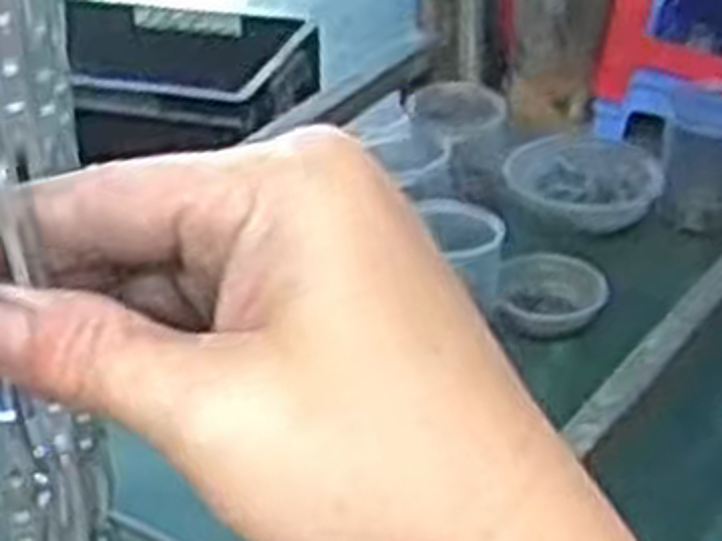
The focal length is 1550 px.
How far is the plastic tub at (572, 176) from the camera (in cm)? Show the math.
Endpoints: (501, 181), (663, 181)
Real size ≈ 17.5 cm
Apparent size = 663 − 501 = 162 px
Distance = focal length × real size / apparent size = 1550 × 17.5 / 162 = 167.4 cm
